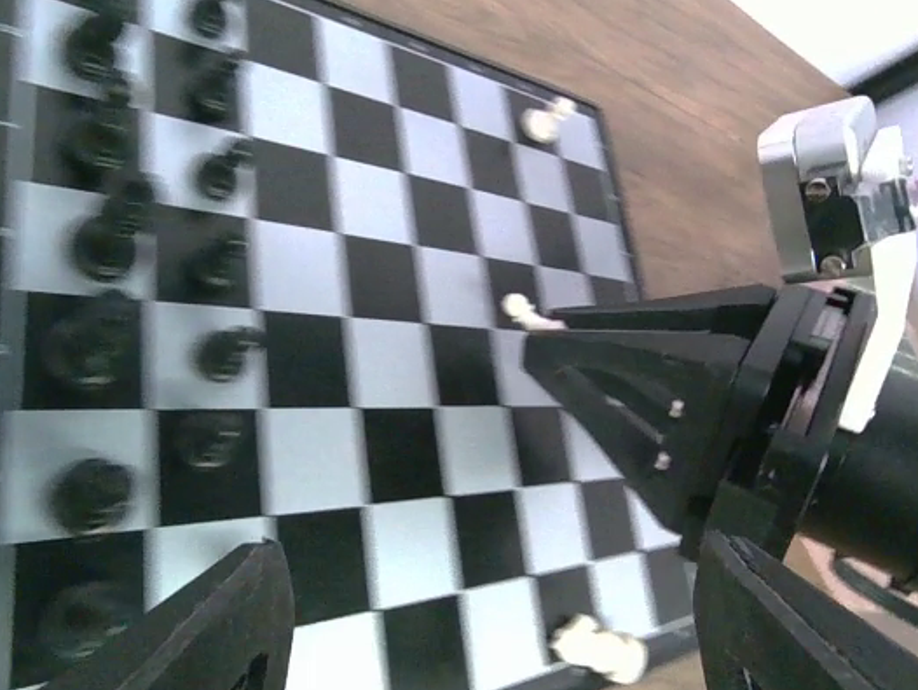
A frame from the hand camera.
1. What's the along-axis gap between the gripper tips and the white pawn seen at [540, 123], in m? Digits only.
0.268
2. If I want the fingers aimed exactly at the white pawn seen at [540, 123], how do I shift them without going forward, in m?
right: 0.023; up: 0.024
3. Measure the sideways offset of the board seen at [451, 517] from the jaws. Give it in m.
left: 0.014
4. How far is the board in front of your fingers, counting only the gripper's forward direction, in m? Digits only.
0.115
